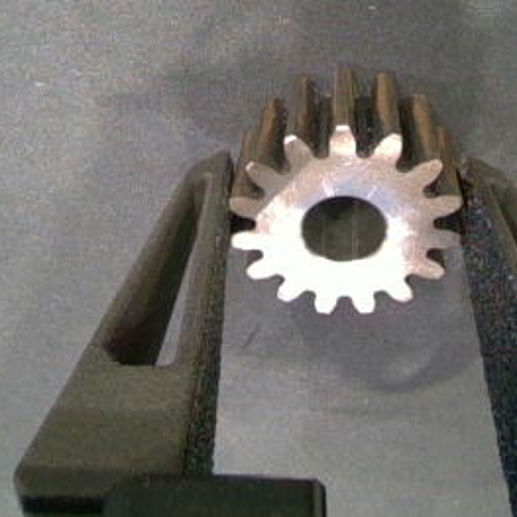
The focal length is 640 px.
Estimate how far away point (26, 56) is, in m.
0.12
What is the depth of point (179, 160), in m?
0.13
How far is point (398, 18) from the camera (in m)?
0.11
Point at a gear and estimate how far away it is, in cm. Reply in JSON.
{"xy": [360, 164], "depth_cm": 10.9}
